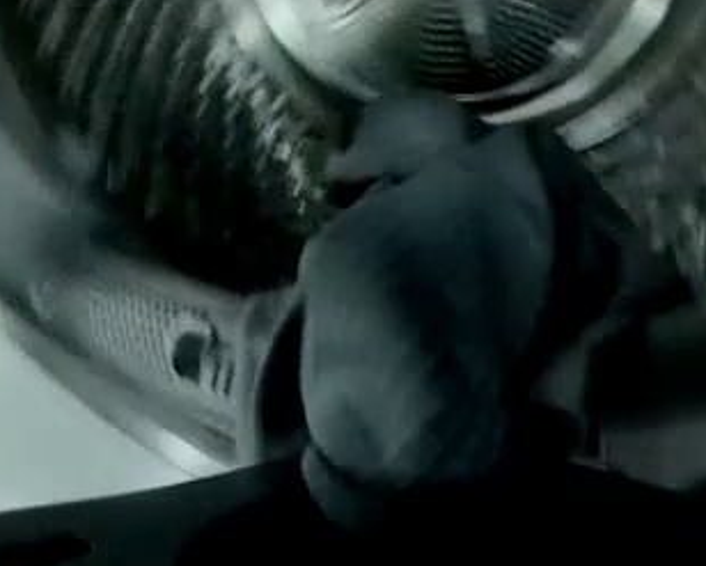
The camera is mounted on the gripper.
The camera sees pixel (310, 74) at a depth of 0.445 m.
The camera's distance to pixel (411, 33) comes out to 0.374 m.
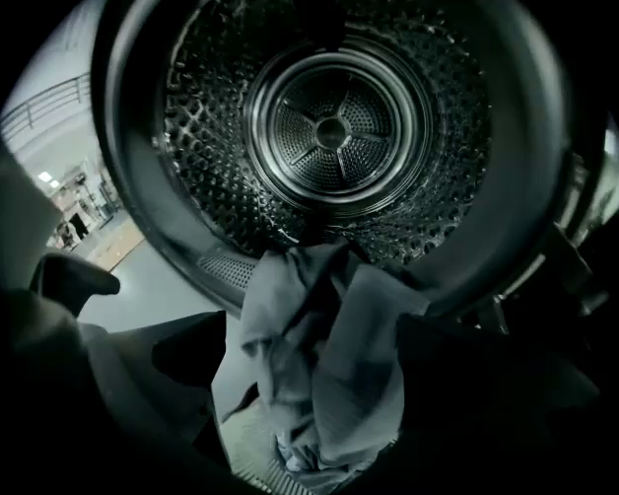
The camera sees pixel (229, 300) at a depth of 0.242 m.
The camera's distance to pixel (295, 129) comes out to 0.409 m.
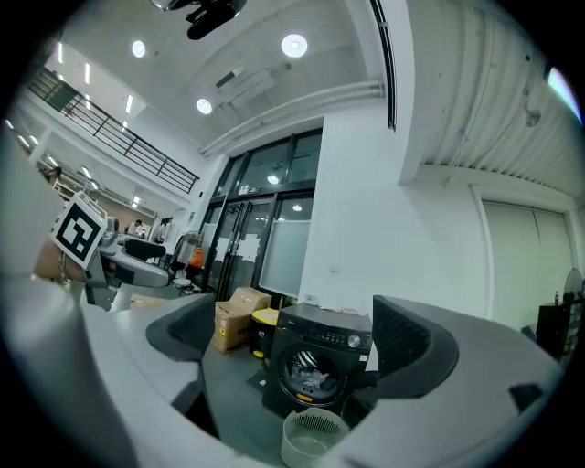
The camera sees pixel (226, 146) at a depth of 4.151 m.
The camera's distance to pixel (235, 199) comes out to 3.280 m.
